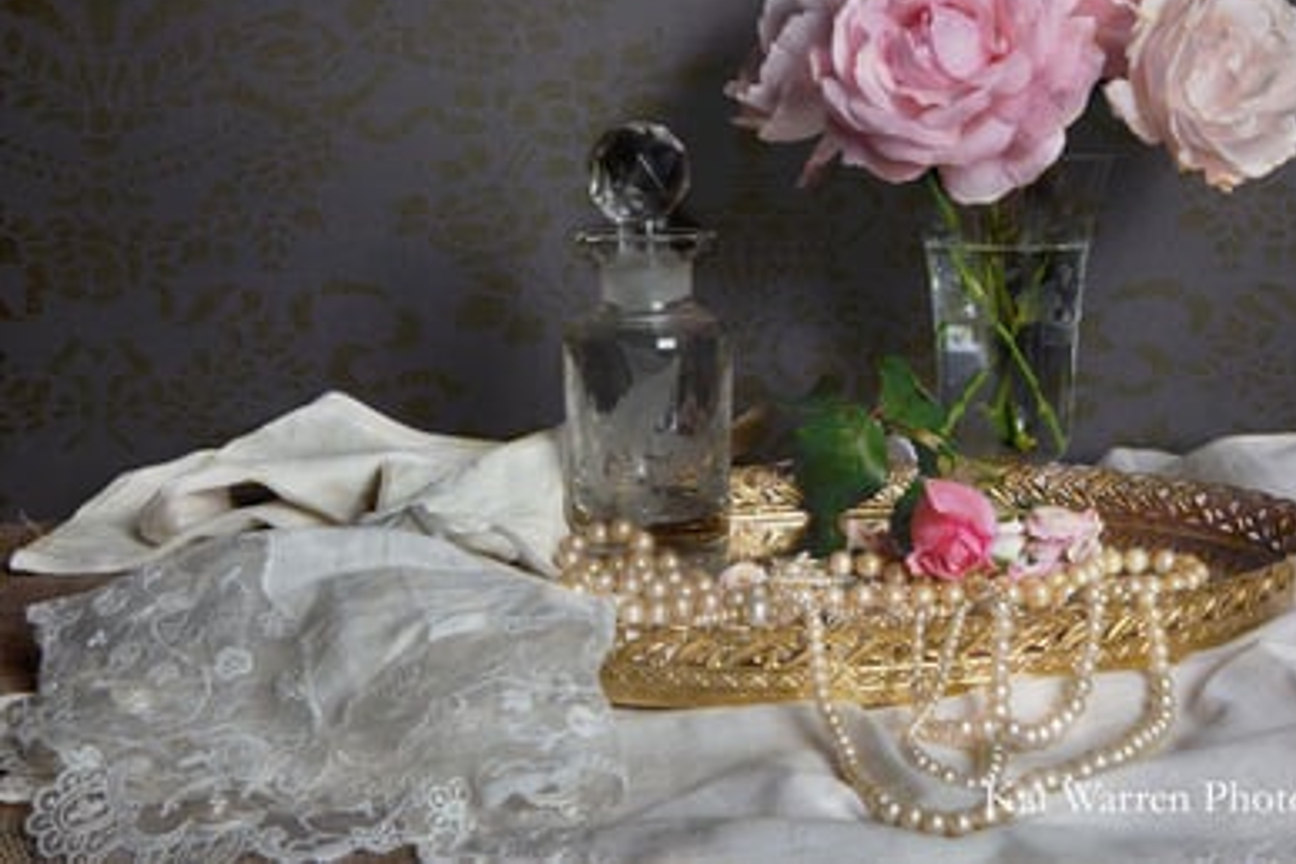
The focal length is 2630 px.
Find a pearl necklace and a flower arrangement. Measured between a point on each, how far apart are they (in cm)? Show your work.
Pearl necklace: pixel (919, 604), depth ≈ 90.3 cm
Flower arrangement: pixel (1009, 98), depth ≈ 95.2 cm
Difference across the image ≈ 18.1 cm
Depth difference = 95.2 − 90.3 = 4.9 cm
Straight-line distance = √(difference across the image² + depth difference²) = √(18.1² + 4.9²) = 18.8 cm
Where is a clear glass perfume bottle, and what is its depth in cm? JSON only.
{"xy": [648, 360], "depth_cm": 99.7}
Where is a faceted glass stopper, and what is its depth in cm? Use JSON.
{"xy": [637, 172], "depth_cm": 97.8}
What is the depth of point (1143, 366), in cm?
121.1
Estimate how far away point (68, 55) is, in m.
1.163
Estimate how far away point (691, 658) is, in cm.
85.9
